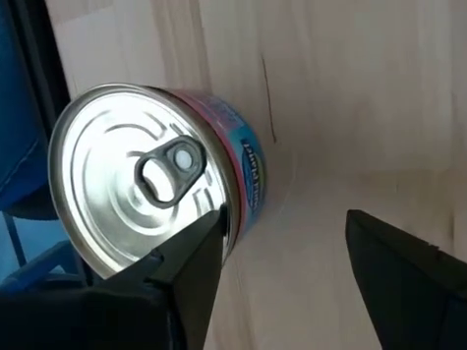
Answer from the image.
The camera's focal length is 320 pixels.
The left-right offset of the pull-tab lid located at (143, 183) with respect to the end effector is 5.0 centimetres to the left.
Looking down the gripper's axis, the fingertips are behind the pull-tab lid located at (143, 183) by 0.6 centimetres.
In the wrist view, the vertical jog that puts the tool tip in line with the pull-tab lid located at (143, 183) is 1.4 centimetres up.
